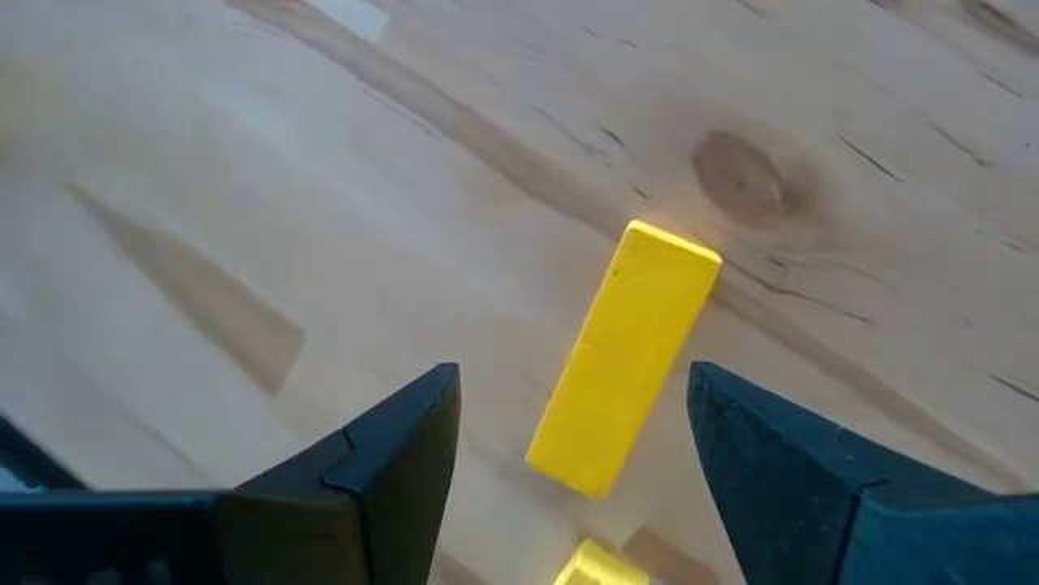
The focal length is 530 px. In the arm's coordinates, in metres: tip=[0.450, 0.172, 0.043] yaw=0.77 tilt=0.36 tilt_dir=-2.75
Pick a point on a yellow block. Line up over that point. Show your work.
Yellow block: at (661, 273)
Where the gripper would land: (609, 339)
Gap right in the picture ≈ 0.012 m
Gap up in the picture ≈ 0.018 m
Picture right, in the arm's axes = (cos(yaw), sin(yaw)) = (cos(0.77), sin(0.77)) = (0.718, 0.696)
Picture up, in the arm's axes = (-sin(yaw), cos(yaw)) = (-0.696, 0.718)
Move = gap right * picture right + gap up * picture up = 0.012 * (0.718, 0.696) + 0.018 * (-0.696, 0.718) = (-0.004, 0.021) m
Target = tip + move = (0.450, 0.172) + (-0.004, 0.021) = (0.446, 0.193) m
Length of the move = sqrt((-0.004)^2 + 0.021^2) = 0.021 m
Lined up to begin with (within 0.02 m)? 0.021 >= 0.02, so no
